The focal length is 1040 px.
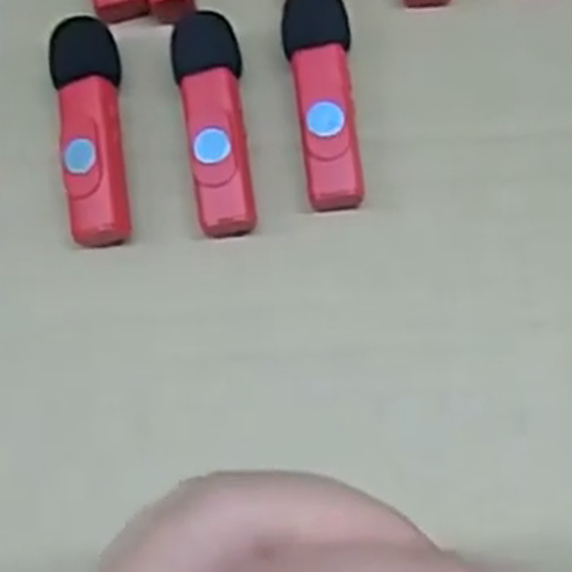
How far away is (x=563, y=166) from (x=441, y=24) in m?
0.058

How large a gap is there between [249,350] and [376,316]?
3.6cm

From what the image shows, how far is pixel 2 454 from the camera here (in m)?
0.278

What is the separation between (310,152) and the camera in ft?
0.952

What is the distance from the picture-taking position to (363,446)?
0.280 metres

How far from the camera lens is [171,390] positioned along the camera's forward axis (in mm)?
285

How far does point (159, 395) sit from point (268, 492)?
0.120m

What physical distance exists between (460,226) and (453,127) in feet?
0.102

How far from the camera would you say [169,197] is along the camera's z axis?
11.85 inches

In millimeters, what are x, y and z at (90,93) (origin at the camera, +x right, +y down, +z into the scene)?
(-54, -53, 292)

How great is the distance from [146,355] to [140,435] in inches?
0.89

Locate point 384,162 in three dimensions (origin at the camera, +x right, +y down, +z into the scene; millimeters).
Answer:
(29, -36, 302)

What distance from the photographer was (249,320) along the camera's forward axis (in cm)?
29.0

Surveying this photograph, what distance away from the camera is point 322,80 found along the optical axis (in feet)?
0.971

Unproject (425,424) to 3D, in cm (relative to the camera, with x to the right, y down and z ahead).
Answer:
(3.8, 3.8, 28.1)

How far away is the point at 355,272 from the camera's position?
0.291m

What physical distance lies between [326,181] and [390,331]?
45mm

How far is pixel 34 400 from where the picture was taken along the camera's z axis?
11.18 inches
